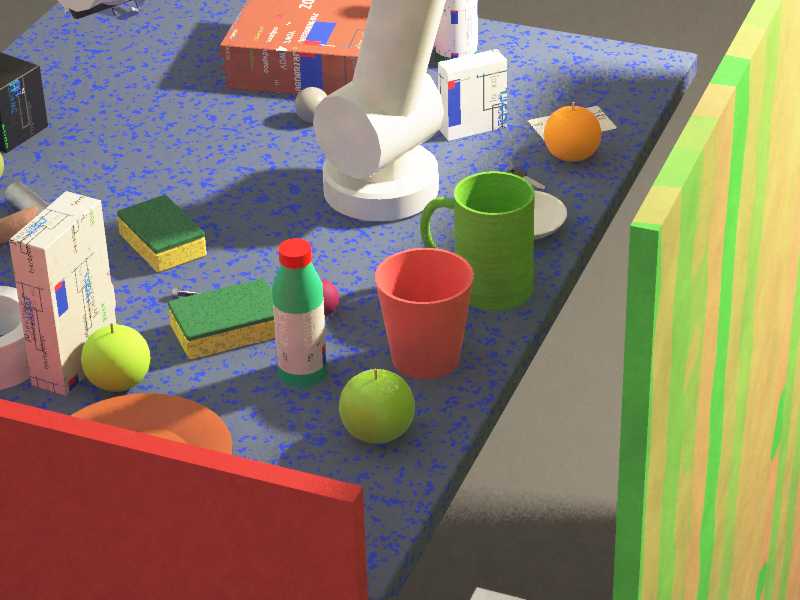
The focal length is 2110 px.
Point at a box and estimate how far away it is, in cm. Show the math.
Position in the image: (62, 288)
Edges: (52, 203), (75, 385)
Span in pixels = sqrt((75 - 52)**2 + (385 - 203)**2) = 183 px
Physical span ~ 17.7 cm
Depth = focal length * physical span / span in pixels = 2110 * 17.7 / 183 = 204.1 cm
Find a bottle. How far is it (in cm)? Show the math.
Position in the image: (299, 317)
Edges: (274, 314), (323, 311)
Span in pixels = sqrt((323 - 274)**2 + (314 - 311)**2) = 49 px
Physical span ~ 4.5 cm
Depth = focal length * physical span / span in pixels = 2110 * 4.5 / 49 = 193.8 cm
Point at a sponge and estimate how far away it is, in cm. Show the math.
Position in the image: (161, 233)
Edges: (140, 253), (182, 212)
Span in pixels = sqrt((182 - 140)**2 + (253 - 212)**2) = 59 px
Physical span ~ 6.3 cm
Depth = focal length * physical span / span in pixels = 2110 * 6.3 / 59 = 225.3 cm
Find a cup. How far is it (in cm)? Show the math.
Position in the image: (417, 323)
Edges: (424, 248), (424, 378)
Span in pixels = 378 - 248 = 130 px
Physical span ~ 12.3 cm
Depth = focal length * physical span / span in pixels = 2110 * 12.3 / 130 = 199.6 cm
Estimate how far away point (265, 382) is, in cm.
198.9
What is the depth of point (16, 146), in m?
2.351
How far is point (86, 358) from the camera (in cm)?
195.5
